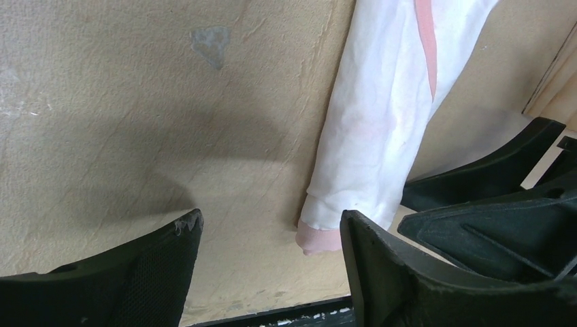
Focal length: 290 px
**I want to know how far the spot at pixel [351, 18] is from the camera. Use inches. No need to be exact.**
6 in

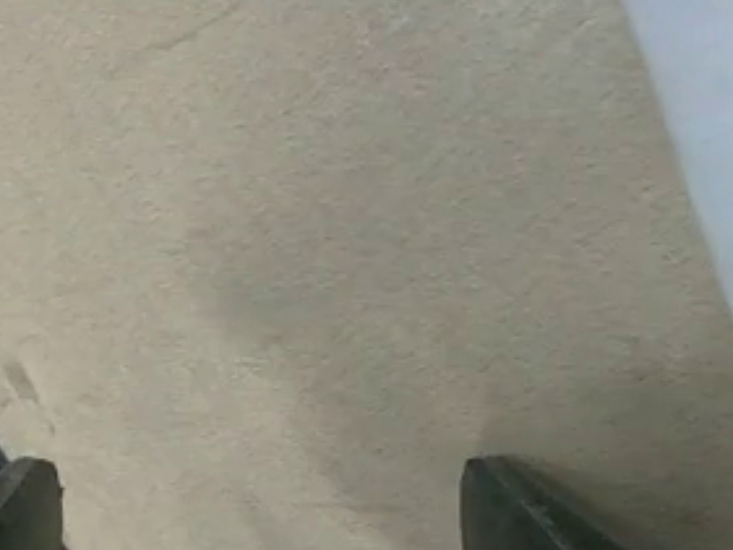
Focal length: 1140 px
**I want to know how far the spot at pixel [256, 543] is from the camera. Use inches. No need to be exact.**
7 in

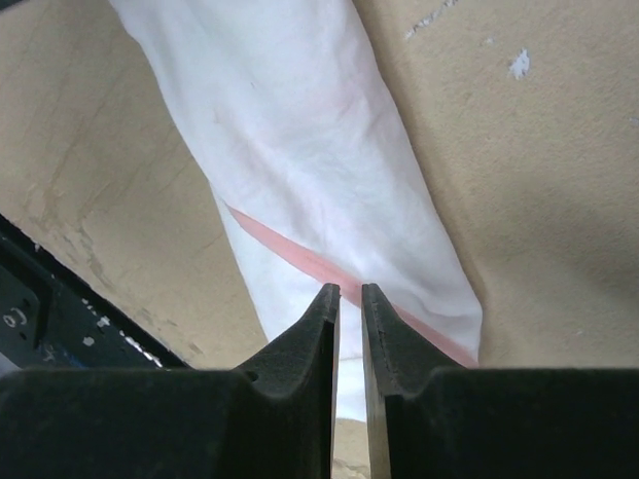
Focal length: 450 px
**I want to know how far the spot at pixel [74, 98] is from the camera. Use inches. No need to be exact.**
8 in

